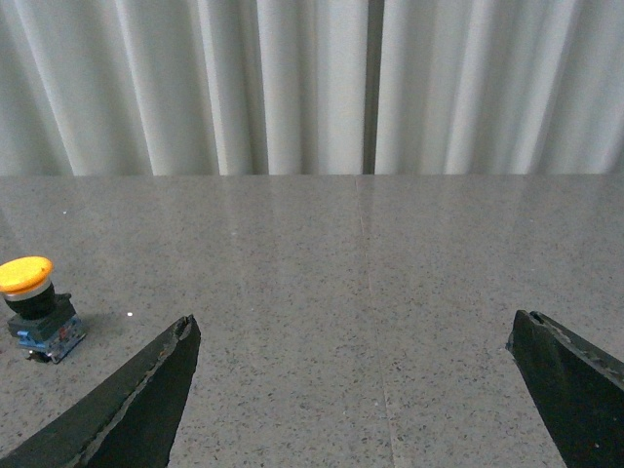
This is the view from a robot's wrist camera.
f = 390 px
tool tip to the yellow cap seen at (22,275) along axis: 13 cm.
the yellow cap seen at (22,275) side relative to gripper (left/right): Left.
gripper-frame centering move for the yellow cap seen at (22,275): Left: 20 cm, down: 8 cm.
